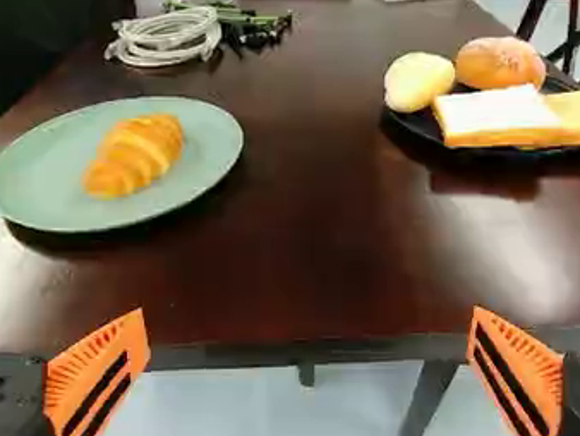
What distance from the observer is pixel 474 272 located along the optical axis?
1.030ft

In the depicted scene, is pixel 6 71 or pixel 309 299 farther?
pixel 6 71

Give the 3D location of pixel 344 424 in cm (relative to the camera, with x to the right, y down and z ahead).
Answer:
(12.2, 46.3, 89.4)

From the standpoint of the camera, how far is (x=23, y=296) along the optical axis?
1.041 feet

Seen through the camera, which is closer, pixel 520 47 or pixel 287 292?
pixel 287 292

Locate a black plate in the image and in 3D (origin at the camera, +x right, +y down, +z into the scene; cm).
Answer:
(544,151), at (26.2, -6.7, 41.2)

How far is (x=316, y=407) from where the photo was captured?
0.928 meters

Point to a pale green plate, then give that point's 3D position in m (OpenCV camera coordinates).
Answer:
(35, 186), at (-0.252, -0.031, 0.416)

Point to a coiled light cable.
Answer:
[165, 36]

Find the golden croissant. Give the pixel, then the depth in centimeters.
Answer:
[136, 155], 40.5 centimeters

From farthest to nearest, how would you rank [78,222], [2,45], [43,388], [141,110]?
[2,45] > [141,110] > [78,222] > [43,388]

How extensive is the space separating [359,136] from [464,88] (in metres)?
0.187

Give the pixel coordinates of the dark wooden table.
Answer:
(306, 234)

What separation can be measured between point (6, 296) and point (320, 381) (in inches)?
31.26

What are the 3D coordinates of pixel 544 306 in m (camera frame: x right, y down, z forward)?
(0.184, 0.064, 0.286)

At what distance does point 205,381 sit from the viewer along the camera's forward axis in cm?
99.6

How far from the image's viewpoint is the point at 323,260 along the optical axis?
1.088ft

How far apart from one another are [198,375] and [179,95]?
0.705 m

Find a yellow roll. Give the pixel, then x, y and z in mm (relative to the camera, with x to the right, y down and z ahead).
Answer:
(421,79), at (155, -161, 481)

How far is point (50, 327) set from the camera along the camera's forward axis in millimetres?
294

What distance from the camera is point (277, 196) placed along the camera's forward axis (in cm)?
39.9

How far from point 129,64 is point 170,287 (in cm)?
50.3

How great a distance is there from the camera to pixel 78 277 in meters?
0.330
